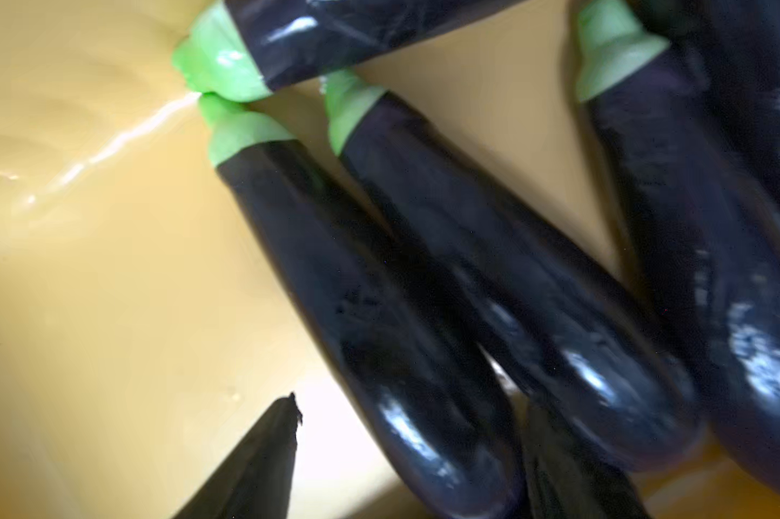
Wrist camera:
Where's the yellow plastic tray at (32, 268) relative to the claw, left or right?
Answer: left
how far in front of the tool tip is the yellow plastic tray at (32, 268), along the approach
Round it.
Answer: 6 cm
